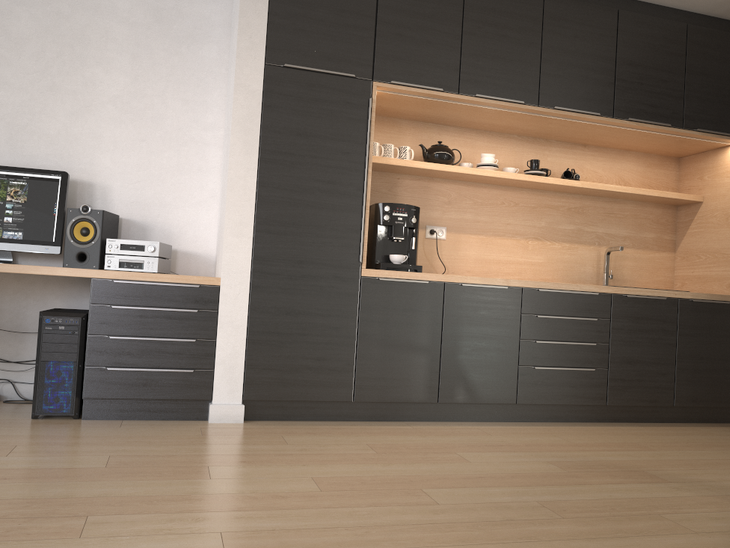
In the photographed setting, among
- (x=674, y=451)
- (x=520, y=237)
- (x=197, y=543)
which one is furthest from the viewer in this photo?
(x=520, y=237)

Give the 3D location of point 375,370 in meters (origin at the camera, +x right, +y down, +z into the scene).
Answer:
(0.06, 0.54, 3.68)

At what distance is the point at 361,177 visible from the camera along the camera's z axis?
3.67 meters

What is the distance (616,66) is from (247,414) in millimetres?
3068

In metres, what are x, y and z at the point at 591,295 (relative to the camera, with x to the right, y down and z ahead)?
(1.39, 0.13, 4.07)

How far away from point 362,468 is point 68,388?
5.17ft

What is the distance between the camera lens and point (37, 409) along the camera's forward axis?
3237 mm

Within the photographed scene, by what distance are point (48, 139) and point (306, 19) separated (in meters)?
1.62

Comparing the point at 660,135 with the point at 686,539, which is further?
the point at 660,135

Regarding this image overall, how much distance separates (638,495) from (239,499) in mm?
1502

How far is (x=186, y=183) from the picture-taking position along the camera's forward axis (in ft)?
13.1

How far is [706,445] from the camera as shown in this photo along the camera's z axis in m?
3.60

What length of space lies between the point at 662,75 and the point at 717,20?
2.15 feet

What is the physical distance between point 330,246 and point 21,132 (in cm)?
187

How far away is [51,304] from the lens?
3.77 m

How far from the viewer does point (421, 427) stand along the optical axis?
3.62 metres

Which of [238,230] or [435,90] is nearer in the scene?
[238,230]

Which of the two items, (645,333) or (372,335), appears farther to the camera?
(645,333)

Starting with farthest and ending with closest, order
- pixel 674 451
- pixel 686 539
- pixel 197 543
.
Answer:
pixel 674 451 → pixel 686 539 → pixel 197 543

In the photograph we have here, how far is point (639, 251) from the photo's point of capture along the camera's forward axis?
192 inches

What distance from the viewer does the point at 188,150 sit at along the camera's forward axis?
3.99 m

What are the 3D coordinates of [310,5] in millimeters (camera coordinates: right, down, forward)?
(-299, -1459, 3604)

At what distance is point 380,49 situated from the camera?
371 centimetres
